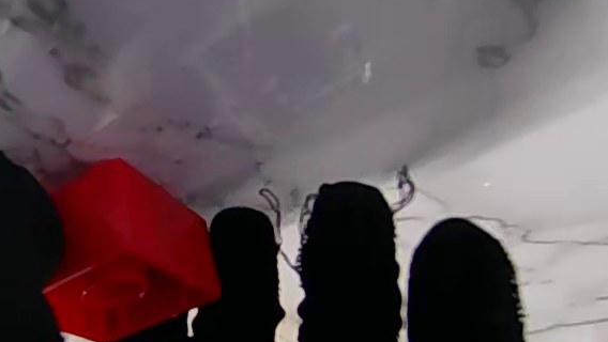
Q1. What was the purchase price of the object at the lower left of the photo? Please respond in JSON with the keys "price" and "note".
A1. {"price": null, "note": "The price cannot be determined from the photo."}

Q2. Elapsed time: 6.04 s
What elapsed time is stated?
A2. 6.04 s

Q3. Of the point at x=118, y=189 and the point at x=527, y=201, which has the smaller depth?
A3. The point at x=118, y=189, by the look of it.

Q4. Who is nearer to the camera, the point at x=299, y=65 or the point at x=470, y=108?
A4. The point at x=299, y=65 is closest.

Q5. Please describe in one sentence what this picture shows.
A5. The picture shows a shiny red faceted object beside several dark, rounded finger-like shapes, against a blurry grey and white background with thin dark lines.

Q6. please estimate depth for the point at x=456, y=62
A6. 0.115m.

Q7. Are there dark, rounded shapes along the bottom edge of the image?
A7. Yes, there are.

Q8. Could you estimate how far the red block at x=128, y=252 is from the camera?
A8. The depth is 0.095m.

